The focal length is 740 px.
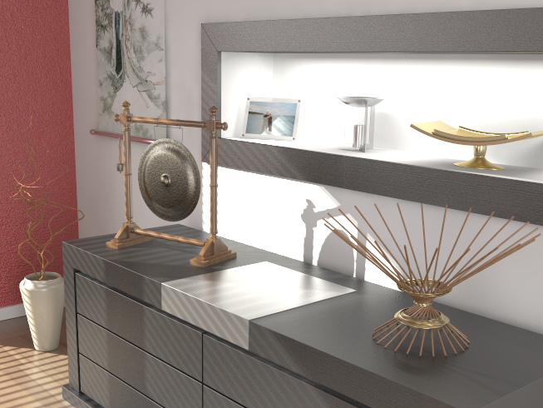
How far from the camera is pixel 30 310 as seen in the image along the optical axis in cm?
311

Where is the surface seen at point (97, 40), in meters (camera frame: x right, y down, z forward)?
(-0.78, -0.73, 3.35)

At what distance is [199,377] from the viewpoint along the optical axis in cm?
204

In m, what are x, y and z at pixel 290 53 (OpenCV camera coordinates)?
(0.07, -0.56, 2.80)

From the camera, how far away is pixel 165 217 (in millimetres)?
2484

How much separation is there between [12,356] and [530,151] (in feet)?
7.34

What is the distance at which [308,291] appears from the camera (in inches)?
82.0

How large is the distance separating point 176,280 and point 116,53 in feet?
4.71

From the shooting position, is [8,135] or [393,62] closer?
[393,62]

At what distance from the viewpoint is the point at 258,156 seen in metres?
2.59

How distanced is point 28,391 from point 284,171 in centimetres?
131

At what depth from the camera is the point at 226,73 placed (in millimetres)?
2739

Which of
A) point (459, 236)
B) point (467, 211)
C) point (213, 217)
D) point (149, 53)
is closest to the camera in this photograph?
point (459, 236)

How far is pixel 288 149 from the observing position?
97.1 inches

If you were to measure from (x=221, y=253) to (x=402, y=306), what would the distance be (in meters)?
0.68

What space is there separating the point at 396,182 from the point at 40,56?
2.09m

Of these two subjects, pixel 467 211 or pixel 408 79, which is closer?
pixel 467 211

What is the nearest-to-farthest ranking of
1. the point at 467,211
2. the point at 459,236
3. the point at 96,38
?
the point at 459,236 → the point at 467,211 → the point at 96,38

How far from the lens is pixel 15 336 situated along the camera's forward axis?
3333mm

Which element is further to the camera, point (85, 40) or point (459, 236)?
point (85, 40)

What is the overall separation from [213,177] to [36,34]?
162cm

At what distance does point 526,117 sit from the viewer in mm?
2099

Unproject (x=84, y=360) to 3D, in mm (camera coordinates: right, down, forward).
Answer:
(-666, 557, 2590)
